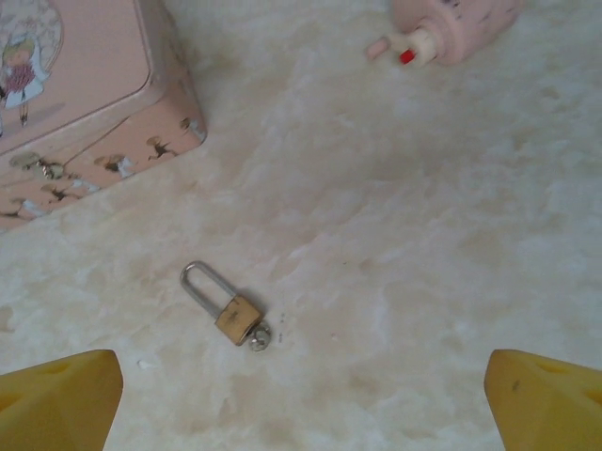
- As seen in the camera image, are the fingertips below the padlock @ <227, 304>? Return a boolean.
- true
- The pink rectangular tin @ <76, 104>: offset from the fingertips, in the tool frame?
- left: 0.164 m, then up: 0.038 m, then forward: 0.213 m
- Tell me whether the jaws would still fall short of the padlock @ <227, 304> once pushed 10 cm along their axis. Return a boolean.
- true
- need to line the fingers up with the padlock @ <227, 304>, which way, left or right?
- left
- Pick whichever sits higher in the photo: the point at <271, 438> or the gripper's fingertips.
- the gripper's fingertips
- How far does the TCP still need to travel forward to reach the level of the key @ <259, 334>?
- 0.145 m
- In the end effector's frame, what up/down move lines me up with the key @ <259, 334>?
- down: 0.118 m
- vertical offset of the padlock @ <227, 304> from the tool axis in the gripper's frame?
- down: 0.108 m
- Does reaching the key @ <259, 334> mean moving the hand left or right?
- left
